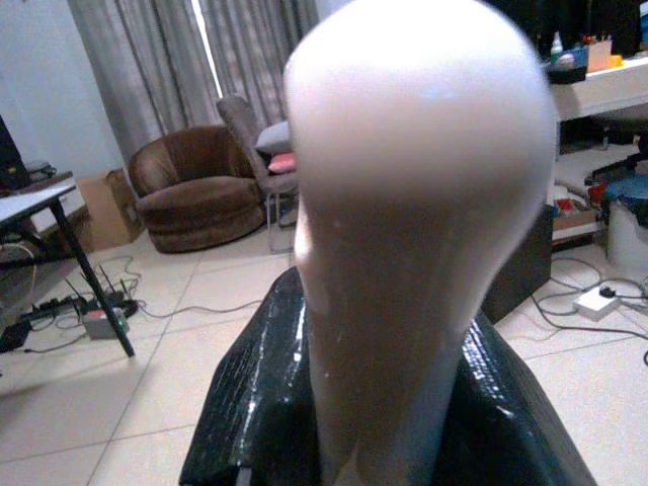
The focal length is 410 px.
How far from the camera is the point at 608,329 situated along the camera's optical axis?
43.00 inches

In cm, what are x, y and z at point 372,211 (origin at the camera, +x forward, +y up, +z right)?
(4.8, 0.4, 0.5)

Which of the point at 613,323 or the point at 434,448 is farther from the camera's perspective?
the point at 613,323

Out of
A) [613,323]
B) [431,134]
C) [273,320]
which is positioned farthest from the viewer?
[613,323]

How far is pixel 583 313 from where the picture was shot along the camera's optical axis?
115.8cm

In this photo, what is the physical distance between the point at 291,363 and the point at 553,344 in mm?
1215

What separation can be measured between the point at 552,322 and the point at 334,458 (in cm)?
128.7

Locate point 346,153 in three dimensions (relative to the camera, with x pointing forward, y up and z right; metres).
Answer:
(0.047, 0.010, 0.002)

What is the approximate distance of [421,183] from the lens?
0.151ft

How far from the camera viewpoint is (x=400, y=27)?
4.7 centimetres

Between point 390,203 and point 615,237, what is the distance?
1.53 meters

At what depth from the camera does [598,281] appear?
1.27m

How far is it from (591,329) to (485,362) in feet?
4.16

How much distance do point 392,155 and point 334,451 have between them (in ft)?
0.14

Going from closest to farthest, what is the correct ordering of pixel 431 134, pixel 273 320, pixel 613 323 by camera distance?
pixel 431 134 < pixel 273 320 < pixel 613 323

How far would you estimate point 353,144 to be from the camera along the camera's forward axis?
0.05 meters

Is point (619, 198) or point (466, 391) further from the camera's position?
point (619, 198)

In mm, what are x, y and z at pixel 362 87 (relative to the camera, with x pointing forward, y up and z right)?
(46, 18, 4)

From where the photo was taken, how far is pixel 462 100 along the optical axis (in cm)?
4.6

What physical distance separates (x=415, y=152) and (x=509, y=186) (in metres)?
0.01

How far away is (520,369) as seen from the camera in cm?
7.2

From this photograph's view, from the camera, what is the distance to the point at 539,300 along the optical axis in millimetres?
1258

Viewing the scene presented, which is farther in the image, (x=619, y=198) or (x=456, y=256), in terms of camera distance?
(x=619, y=198)
